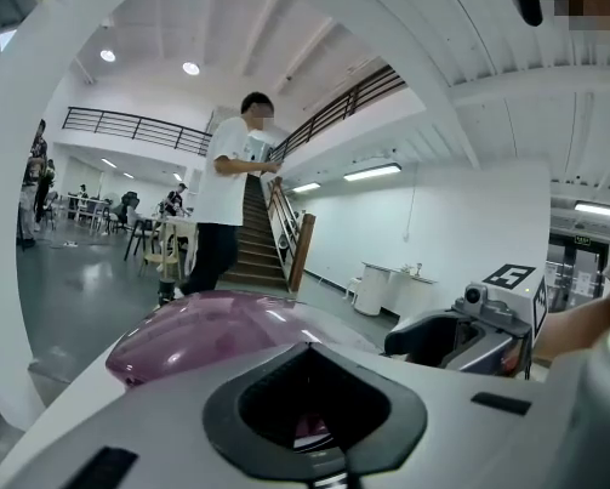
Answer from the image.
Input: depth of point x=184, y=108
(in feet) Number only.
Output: 15.5
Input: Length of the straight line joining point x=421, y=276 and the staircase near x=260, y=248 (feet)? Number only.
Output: 9.1
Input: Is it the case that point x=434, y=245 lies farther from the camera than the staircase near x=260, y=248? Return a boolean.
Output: False
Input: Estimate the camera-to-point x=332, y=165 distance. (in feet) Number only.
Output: 12.2
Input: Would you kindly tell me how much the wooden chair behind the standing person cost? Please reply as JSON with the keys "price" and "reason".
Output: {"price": null, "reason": "I can't tell the price of the chair from a photo."}
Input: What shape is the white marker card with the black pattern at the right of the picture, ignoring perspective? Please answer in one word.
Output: Square
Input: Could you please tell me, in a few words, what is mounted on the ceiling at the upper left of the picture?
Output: Round ceiling lights
